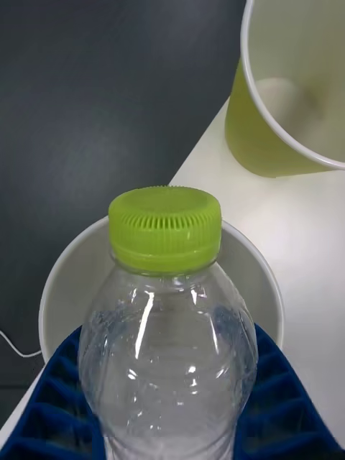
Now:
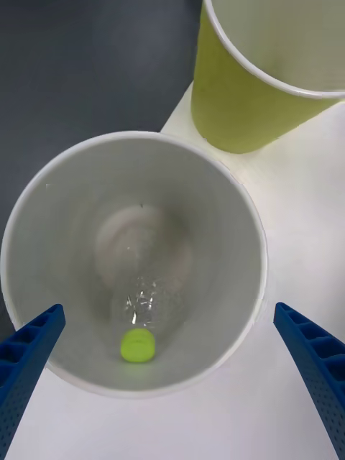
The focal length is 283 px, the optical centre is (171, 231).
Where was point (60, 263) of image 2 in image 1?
[90, 297]
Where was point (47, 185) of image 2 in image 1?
[79, 249]
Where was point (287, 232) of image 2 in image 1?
[313, 260]
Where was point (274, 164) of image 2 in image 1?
[307, 189]
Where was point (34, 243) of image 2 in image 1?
[68, 293]
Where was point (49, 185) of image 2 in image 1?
[81, 248]
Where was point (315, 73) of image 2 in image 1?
out of view
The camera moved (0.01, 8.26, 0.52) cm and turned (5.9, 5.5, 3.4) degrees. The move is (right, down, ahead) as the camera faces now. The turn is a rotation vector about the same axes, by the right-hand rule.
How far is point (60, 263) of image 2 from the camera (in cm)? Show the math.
Same point in image 1: (90, 297)
Lens distortion: small
Without the rotation = (90, 297) rotated by (-5.9, -5.5, -3.4) degrees = (62, 337)
Shift in y = 337 - 263 = 74 px
Pixels from centre = 337 - 231 = 106 px
Depth = (focal length * move down - pixels from centre * move ahead) / shift = (283 * 8.26 - 106 * 0.52) / 74 = (2337.58 - 55.12) / 74 = 2282.46 / 74 = 30.8 cm
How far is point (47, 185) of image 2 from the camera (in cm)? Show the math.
Same point in image 1: (79, 249)
Lens distortion: small
Without the rotation = (79, 249) rotated by (-5.9, -5.5, -3.4) degrees = (49, 286)
Shift in y = 286 - 185 = 101 px
Pixels from centre = 286 - 231 = 55 px
Depth = (focal length * move down - pixels from centre * move ahead) / shift = (283 * 8.26 - 55 * 0.52) / 101 = (2337.58 - 28.6) / 101 = 2308.98 / 101 = 22.9 cm
